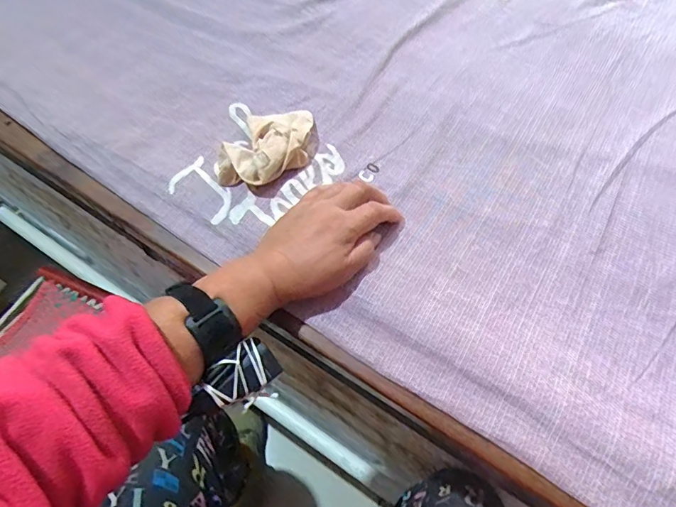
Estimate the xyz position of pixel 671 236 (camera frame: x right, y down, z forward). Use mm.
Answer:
(340, -18, 466)

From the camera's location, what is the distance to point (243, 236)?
45.2 centimetres

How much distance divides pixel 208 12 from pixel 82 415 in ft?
1.79

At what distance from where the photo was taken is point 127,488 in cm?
50.4

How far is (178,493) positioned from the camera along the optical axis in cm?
51.4

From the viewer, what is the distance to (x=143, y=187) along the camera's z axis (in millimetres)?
482

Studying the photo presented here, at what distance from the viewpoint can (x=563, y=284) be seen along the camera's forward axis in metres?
0.43

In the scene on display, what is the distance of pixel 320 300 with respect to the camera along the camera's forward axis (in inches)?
16.21

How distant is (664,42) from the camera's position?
0.67m

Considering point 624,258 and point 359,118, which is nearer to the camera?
point 624,258

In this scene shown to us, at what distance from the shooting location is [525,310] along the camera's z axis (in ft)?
1.36

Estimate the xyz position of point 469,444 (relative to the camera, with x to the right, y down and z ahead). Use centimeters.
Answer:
(10.7, 15.5, 37.1)

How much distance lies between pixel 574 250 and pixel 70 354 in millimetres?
440

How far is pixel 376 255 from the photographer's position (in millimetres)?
434

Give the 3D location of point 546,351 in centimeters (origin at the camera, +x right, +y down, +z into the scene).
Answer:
(17.9, 8.4, 39.1)

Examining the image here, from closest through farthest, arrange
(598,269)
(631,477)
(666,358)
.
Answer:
(631,477)
(666,358)
(598,269)

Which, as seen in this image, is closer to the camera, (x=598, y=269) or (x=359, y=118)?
(x=598, y=269)

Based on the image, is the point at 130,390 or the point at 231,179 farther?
the point at 231,179

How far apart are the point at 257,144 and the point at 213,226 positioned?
10.4 centimetres

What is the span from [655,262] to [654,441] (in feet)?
0.59

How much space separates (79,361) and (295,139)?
0.967ft

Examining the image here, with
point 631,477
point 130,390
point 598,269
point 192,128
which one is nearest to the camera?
point 130,390

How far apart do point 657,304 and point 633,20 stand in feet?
1.71
